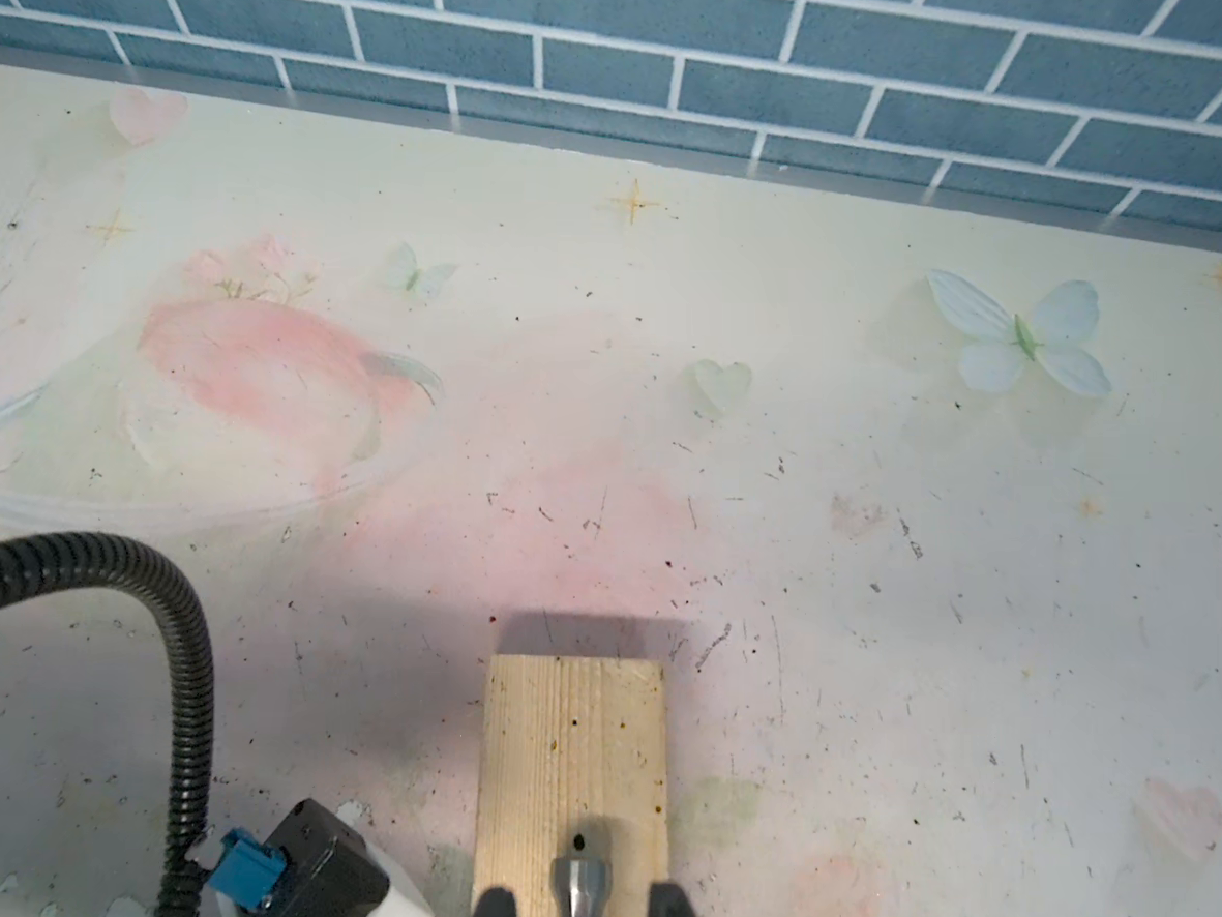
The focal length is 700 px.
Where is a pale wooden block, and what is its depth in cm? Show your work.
Position in the image: (573, 715)
Opposite edges: (476, 834), (666, 834)
Size in the image = 666 - 476 = 190 px
True size ≈ 7.8 cm
Depth = focal length · true size / size in the image = 700 · 7.8 / 190 = 28.7 cm
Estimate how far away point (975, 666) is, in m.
0.356
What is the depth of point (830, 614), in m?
0.363
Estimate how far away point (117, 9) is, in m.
0.483
